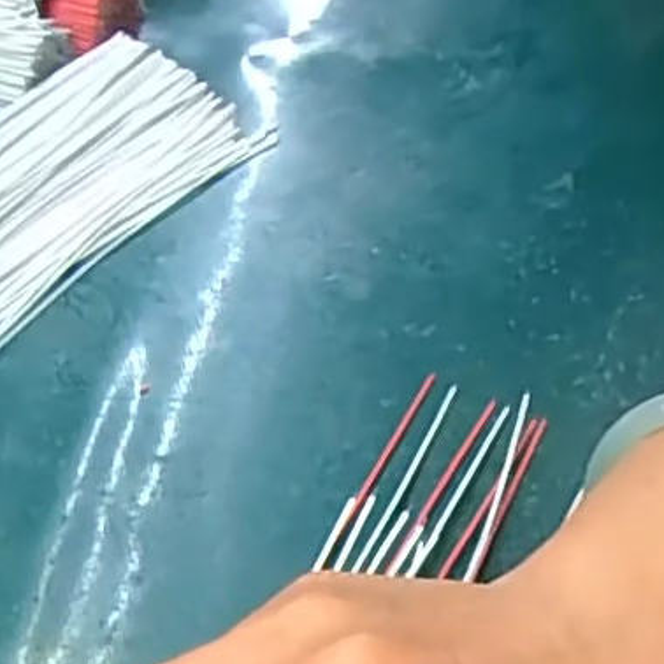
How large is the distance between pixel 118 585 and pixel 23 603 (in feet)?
0.091

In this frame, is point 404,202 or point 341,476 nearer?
point 341,476

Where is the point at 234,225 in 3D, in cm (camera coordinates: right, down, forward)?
(-3.7, -3.9, 39.3)

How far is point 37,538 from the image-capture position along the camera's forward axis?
294 millimetres

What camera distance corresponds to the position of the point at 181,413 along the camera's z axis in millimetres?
330

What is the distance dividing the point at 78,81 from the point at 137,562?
0.209 meters

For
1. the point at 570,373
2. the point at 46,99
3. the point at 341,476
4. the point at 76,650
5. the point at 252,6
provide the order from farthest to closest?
the point at 252,6, the point at 46,99, the point at 570,373, the point at 341,476, the point at 76,650

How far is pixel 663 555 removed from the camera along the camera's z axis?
0.762 ft

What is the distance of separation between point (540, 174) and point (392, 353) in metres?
0.113

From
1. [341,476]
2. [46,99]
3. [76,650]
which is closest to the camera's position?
[76,650]

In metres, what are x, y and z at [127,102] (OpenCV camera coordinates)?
(-0.082, -0.091, 0.416)

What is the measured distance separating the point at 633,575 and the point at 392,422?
12.1cm

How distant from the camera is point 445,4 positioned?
0.507 metres

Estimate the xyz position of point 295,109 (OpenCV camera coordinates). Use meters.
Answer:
(-0.016, -0.090, 0.440)

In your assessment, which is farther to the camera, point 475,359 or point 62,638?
point 475,359

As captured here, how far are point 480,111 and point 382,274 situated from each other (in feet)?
0.348

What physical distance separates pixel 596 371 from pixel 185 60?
220mm

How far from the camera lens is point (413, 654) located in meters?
0.190

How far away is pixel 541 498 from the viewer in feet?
1.060

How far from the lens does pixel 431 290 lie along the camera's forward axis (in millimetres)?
381

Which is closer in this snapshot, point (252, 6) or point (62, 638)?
point (62, 638)

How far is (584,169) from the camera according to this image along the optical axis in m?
0.433

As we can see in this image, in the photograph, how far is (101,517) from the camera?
300mm
